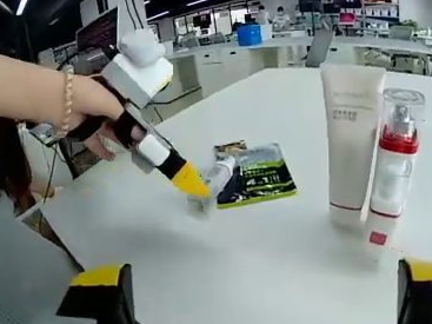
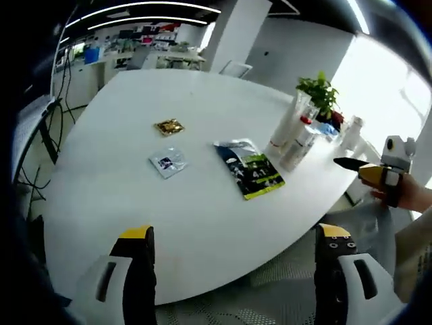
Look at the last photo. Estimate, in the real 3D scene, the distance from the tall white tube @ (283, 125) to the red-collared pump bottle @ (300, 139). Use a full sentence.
Measured in 3D, the distance from the tall white tube @ (283, 125) to the red-collared pump bottle @ (300, 139) is 5 centimetres.
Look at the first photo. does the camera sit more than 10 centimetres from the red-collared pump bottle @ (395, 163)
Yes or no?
yes
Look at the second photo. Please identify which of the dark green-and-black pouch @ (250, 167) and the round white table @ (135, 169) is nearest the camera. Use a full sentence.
Between the dark green-and-black pouch @ (250, 167) and the round white table @ (135, 169), the one closer to the camera is the round white table.
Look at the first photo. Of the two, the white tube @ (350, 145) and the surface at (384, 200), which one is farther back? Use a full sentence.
Checking the white tube @ (350, 145) against the surface at (384, 200), the farther from the camera turns out to be the white tube @ (350, 145).
